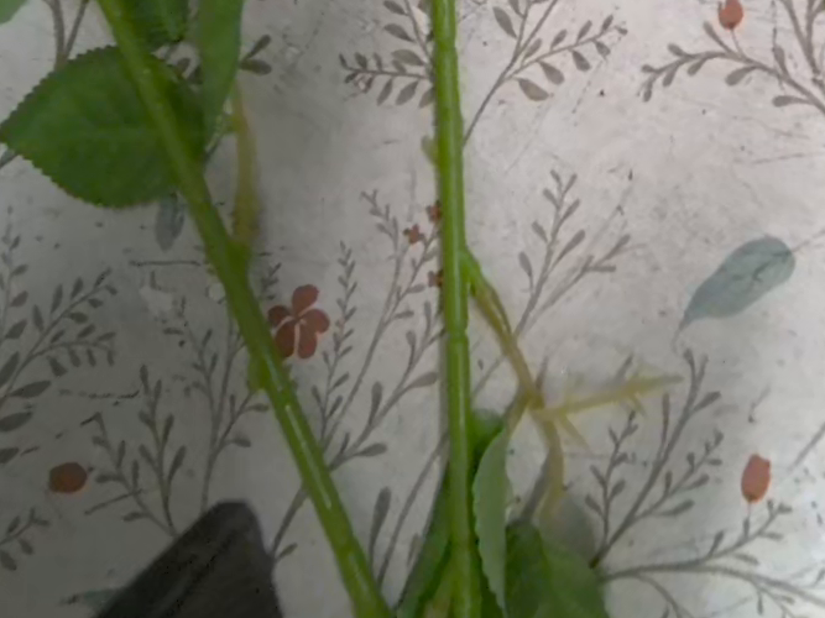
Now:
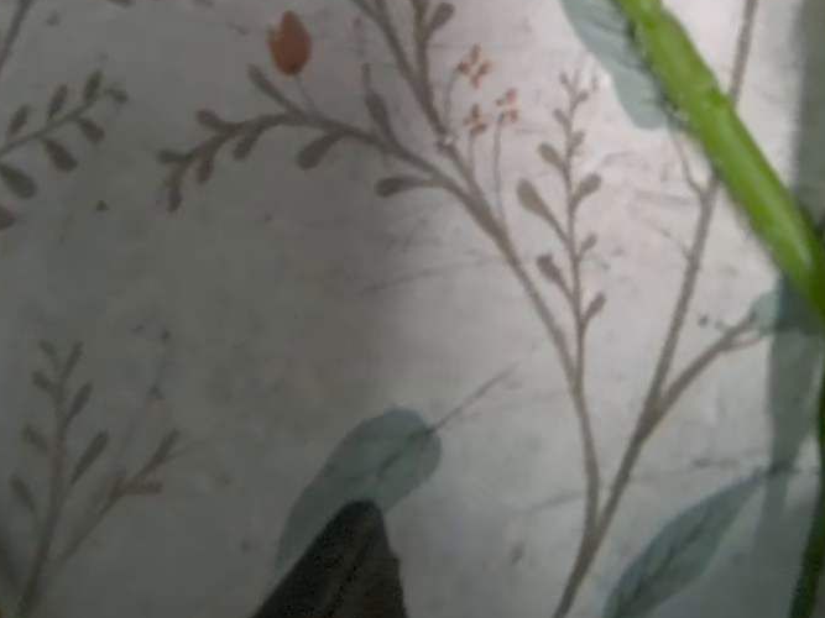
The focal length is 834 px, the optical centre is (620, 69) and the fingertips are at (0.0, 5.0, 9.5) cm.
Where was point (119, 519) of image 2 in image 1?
[584, 286]
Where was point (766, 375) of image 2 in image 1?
out of view
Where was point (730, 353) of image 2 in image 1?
out of view
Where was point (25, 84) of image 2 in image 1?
[566, 18]
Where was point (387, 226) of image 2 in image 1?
[776, 124]
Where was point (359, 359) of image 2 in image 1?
[749, 203]
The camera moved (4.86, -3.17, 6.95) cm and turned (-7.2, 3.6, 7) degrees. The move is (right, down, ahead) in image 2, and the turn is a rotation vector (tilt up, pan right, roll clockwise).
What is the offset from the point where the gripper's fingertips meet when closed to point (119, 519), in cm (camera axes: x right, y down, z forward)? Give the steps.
Match in image 1: (584, 286)
Lens distortion: small
With the camera's turn undone = (584, 286) rotated by (7.2, -3.6, -7) degrees = (553, 184)
Disparity in x = 553 - 119 = 434 px
Pixels from centre = 553 - 620 = -67 px
Depth = (focal length · move right - pixels from centre · move ahead) / disparity = (834 · 4.86 - (-67) · 6.95) / 434 = (4053.24 - (-465.65)) / 434 = 4518.89 / 434 = 10.4 cm
Right of the camera ≈ -6.3 cm
Down from the camera ≈ 5.3 cm
From the fingertips = (right, down, depth) - fingertips = (-6.3, 5.3, 10.4) - (0.0, 5.0, 9.5) = (-6.3, 0.3, 0.9) cm
Between the fingers? no
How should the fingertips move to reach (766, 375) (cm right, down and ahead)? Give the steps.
Match in image 1: out of view, so can't triangulate
Estimated depth ≈ 9.7 cm
Right of the camera ≈ 1.7 cm
Down from the camera ≈ 3.3 cm
From the fingertips = (right, down, depth) - fingertips = (1.7, 3.3, 9.7) - (0.0, 5.0, 9.5) = (1.7, -1.7, 0.2) cm
Between the fingers? maybe
